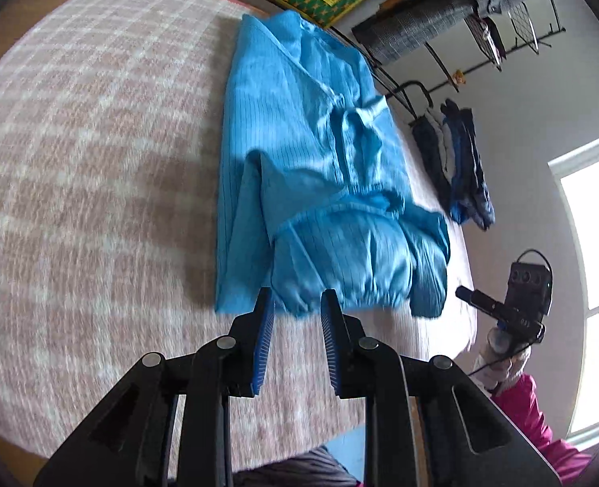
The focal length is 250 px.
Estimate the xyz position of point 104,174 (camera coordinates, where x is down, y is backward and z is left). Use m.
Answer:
(-0.047, -0.128, 0.136)

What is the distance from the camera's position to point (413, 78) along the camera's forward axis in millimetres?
1196

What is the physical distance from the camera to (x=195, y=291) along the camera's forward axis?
0.500 feet

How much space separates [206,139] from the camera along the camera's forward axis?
18.4 cm

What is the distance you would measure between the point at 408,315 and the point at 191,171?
30.7 centimetres

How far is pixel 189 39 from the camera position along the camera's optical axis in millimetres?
198

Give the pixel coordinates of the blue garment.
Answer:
(304, 172)

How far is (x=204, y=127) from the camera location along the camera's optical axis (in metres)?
0.18

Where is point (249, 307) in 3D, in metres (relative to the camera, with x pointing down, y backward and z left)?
(0.042, -0.157, 0.032)

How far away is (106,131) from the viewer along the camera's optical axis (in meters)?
0.13

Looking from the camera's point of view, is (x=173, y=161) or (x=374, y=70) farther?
(x=374, y=70)

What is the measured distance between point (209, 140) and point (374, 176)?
0.20m

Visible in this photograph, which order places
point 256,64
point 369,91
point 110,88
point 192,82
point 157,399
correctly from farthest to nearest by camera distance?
1. point 369,91
2. point 256,64
3. point 192,82
4. point 110,88
5. point 157,399

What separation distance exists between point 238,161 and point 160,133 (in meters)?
0.07

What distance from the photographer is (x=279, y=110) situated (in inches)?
8.91

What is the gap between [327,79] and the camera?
0.33m

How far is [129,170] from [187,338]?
0.405 feet

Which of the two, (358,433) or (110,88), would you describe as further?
(358,433)
